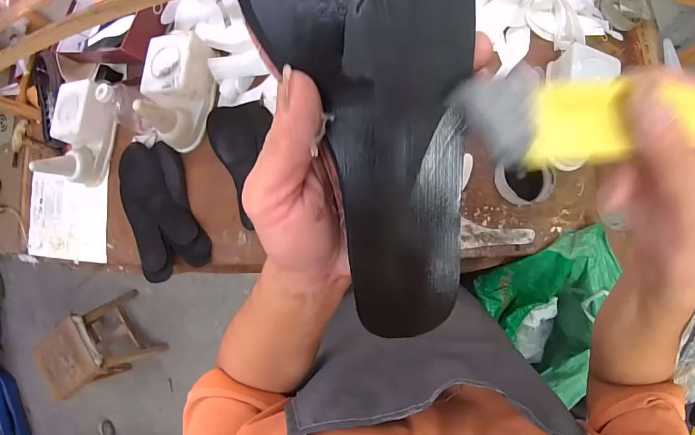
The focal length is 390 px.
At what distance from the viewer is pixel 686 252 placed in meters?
0.119

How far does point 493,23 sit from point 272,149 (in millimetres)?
642

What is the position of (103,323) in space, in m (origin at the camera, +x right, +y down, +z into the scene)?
(-1.138, 0.488, 1.514)

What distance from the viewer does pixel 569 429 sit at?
0.732ft

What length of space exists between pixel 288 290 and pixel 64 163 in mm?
657

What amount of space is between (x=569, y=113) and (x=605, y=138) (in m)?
0.019

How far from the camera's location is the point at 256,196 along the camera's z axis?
0.164m

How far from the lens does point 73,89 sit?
614 mm

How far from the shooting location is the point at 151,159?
676 millimetres

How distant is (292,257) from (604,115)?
0.487 ft

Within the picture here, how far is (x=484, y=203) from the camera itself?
25.01 inches

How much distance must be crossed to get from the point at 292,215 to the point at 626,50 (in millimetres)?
837

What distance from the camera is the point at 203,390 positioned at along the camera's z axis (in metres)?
0.314

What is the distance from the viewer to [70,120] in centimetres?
60.8

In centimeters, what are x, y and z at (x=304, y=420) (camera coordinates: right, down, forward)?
(-3.2, 14.0, 24.4)

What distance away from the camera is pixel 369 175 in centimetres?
16.2

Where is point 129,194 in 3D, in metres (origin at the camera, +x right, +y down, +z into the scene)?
(-0.412, -0.042, 0.656)
